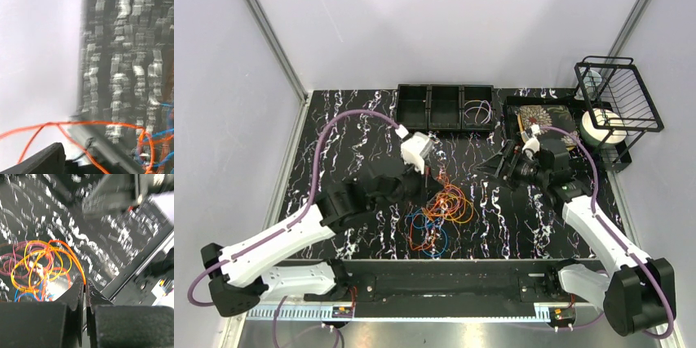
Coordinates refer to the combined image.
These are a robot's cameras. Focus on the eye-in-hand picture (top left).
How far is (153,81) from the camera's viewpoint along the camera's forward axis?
45.8 centimetres

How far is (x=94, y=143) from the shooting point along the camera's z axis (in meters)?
0.705

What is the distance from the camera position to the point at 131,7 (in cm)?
52.6

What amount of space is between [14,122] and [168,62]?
0.570 m

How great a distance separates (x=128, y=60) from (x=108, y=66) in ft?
0.306

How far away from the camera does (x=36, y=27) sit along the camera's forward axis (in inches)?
31.87

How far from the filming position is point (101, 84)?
662mm

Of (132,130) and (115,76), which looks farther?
(115,76)

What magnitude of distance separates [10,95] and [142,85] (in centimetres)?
46.5

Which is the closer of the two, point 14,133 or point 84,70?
point 84,70

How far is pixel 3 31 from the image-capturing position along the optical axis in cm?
78.4

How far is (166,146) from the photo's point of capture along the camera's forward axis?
423 millimetres

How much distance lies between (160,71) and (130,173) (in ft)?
0.753

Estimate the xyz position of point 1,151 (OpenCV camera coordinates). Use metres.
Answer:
(-0.254, 0.197, 0.858)

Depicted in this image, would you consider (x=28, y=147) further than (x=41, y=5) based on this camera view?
Yes

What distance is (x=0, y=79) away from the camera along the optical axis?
80.8cm

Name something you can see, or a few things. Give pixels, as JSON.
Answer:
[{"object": "taut orange strand", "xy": [87, 130]}]

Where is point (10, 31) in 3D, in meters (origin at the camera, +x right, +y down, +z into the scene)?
(-0.202, -0.146, 0.789)
